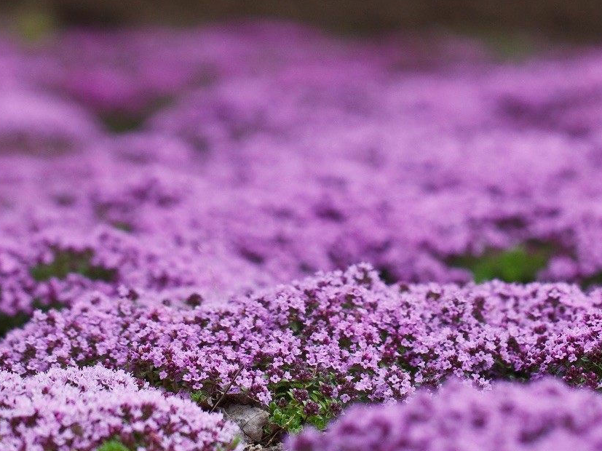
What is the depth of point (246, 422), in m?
4.898
